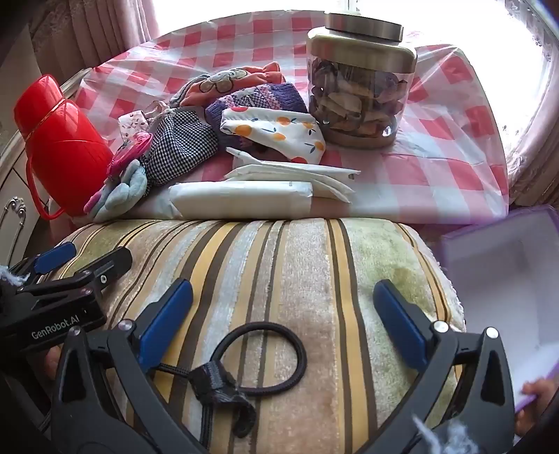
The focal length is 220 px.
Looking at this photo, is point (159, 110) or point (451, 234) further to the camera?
point (159, 110)

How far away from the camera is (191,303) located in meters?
0.101

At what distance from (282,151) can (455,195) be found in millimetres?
225

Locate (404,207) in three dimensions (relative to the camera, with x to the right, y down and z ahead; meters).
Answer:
(0.132, -0.013, 0.205)

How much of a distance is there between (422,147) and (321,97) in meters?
0.165

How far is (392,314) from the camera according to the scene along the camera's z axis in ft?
0.271

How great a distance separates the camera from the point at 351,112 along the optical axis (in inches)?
8.62

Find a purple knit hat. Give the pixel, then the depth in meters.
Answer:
[259,101], 0.243 meters

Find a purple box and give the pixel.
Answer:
[496,279]

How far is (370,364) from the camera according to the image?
0.071m

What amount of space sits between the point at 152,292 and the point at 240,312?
5.7 cm

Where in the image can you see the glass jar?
(360, 84)

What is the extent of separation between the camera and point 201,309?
0.099m

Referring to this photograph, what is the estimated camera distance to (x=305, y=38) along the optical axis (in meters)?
0.435

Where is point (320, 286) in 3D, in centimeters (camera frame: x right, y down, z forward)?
(2.0, 3.5, 10.7)

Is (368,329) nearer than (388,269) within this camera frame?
Yes

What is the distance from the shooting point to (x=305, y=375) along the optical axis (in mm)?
71

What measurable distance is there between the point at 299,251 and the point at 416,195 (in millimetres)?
173

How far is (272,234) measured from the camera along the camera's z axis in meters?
0.151

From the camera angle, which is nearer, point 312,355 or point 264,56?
point 312,355
